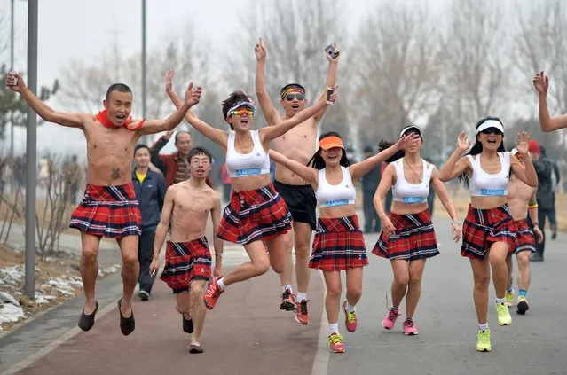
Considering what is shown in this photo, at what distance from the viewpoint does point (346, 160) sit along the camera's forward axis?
391 inches

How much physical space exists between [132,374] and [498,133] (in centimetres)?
400

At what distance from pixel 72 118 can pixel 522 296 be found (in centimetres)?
547

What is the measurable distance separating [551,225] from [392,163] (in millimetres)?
11568

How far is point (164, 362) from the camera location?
8984 mm

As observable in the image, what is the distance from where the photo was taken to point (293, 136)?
1098 centimetres

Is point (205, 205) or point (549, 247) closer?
point (205, 205)

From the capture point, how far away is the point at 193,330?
948cm

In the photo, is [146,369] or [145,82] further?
[145,82]

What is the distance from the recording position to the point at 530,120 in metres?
57.8

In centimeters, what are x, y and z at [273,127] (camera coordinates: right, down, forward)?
(-9, -56, 978)

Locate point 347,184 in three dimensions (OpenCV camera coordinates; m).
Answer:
(0.60, -0.02, 9.80)

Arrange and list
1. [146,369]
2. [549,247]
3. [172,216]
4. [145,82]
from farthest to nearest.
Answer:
1. [145,82]
2. [549,247]
3. [172,216]
4. [146,369]

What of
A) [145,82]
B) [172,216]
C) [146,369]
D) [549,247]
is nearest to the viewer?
[146,369]

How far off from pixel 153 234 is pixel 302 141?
3.55 metres

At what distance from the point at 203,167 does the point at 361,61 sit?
5014cm

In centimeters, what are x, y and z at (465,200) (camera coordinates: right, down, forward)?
(873, 64, 5019)

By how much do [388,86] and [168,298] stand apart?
47912 mm

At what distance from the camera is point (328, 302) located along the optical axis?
9.60 m

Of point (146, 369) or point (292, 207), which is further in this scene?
point (292, 207)

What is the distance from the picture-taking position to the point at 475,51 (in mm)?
56594

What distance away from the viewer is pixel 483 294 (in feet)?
31.2

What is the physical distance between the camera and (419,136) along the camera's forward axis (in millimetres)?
10062
